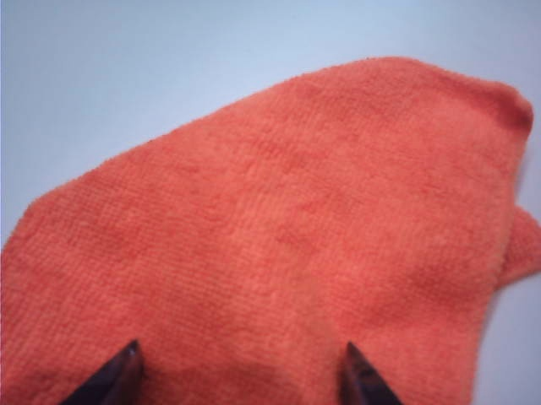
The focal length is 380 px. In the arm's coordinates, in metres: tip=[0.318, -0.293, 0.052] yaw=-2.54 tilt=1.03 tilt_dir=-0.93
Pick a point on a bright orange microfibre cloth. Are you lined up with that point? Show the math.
Bright orange microfibre cloth: pixel (335, 208)
Where the gripper would land if it went straight down: (240, 356)
Gap right in the image ≈ 0.026 m
Gap up in the image ≈ 0.043 m
Image right, in the arm's axes = (cos(yaw), sin(yaw)) = (cos(-2.54), sin(-2.54)) = (-0.824, -0.566)
Image up, in the arm's axes = (-sin(yaw), cos(yaw)) = (0.566, -0.824)
Move = gap right × image right + gap up × image up = 0.026 × (-0.824, -0.566) + 0.043 × (0.566, -0.824) = (0.003, -0.050) m
Target = tip + move = (0.318, -0.293) + (0.003, -0.050) = (0.321, -0.343) m
Length of the move = √(0.003² + (-0.050)²) = 0.050 m
Lined up (within 0.02 m)? 0.050 ≥ 0.02, so no
